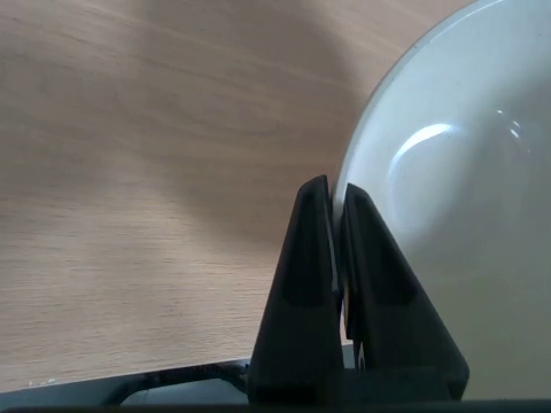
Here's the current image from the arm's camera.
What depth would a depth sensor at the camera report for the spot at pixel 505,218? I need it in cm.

16.6cm

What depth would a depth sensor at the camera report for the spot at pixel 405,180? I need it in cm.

16.3cm

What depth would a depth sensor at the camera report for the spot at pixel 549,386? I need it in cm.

13.9cm

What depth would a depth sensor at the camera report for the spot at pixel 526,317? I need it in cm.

15.5cm

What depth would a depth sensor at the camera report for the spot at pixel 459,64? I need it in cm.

13.6cm

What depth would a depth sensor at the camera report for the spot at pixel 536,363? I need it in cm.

14.5cm

